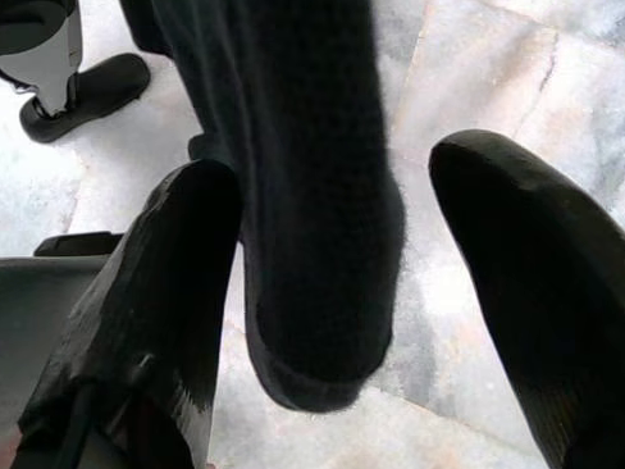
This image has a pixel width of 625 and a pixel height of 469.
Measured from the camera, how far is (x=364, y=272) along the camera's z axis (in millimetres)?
59

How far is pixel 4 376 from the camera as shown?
0.197 m

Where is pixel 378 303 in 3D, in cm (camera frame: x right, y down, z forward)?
(0.8, 0.8, 6.2)

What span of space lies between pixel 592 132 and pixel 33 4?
73.3 cm

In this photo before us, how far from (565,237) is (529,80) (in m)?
0.777

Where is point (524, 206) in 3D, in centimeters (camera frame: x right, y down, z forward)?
(3.0, -0.4, 7.5)

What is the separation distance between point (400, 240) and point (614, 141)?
2.723 ft

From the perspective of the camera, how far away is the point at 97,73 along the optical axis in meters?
0.660

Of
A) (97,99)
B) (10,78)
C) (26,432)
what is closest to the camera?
(26,432)

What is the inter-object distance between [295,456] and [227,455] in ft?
0.292

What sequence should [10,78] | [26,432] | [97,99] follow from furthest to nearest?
[97,99], [10,78], [26,432]

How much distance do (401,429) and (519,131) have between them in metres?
0.447

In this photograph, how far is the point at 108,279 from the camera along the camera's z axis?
67 millimetres

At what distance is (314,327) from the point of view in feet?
0.206

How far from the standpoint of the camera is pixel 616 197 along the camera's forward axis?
0.755 meters

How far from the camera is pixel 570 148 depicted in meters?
0.754

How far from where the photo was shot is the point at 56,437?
0.208 feet

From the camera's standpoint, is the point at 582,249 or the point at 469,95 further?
the point at 469,95

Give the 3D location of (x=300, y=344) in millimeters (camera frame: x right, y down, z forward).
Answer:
(-2, 13, 65)

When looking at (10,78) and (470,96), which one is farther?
(470,96)

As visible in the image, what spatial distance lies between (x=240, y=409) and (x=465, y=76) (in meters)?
0.563

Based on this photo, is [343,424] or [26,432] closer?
[26,432]

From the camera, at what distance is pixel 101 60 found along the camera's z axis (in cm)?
70.3
